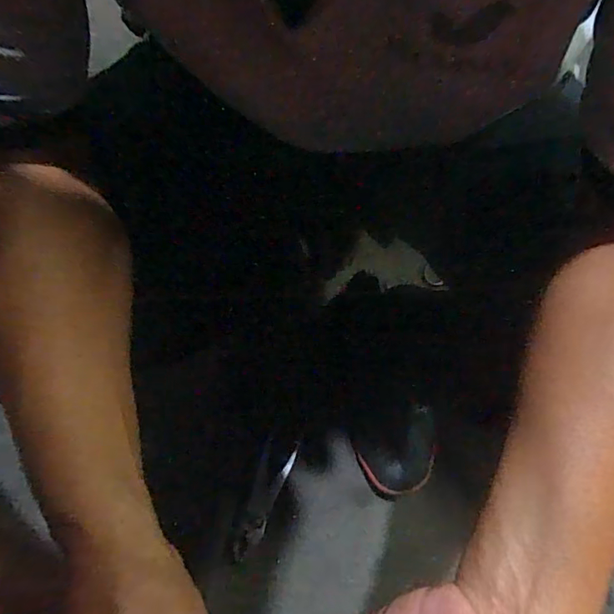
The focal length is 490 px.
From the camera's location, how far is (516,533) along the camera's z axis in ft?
0.768

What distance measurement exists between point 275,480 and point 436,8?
50.8 cm

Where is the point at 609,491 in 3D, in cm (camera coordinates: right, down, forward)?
(13.6, 8.3, 22.1)

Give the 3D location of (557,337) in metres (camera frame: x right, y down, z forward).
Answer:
(0.126, 0.015, 0.247)

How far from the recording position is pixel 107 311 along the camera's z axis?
0.872 ft

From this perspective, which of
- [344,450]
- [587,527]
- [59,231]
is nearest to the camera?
[587,527]

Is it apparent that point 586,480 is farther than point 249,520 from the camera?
No

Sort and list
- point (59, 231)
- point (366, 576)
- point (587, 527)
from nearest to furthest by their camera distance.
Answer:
point (587, 527) < point (59, 231) < point (366, 576)

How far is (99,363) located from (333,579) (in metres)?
0.425

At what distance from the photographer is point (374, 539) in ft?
1.860

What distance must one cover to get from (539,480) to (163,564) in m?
0.174

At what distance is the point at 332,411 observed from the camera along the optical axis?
631 mm

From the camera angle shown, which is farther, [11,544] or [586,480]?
[11,544]

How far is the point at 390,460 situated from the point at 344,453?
5.8cm

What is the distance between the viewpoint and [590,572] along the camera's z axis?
218 millimetres

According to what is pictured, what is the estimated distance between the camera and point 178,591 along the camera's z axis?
0.637 ft

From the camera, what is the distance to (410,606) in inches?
9.47

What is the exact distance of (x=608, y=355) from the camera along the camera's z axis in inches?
9.00

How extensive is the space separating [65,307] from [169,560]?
0.431ft

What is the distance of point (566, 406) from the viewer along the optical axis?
0.236 metres

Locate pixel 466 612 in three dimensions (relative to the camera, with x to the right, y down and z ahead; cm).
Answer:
(7.4, 14.1, 22.7)

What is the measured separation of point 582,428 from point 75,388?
0.773ft

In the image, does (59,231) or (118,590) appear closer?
(118,590)
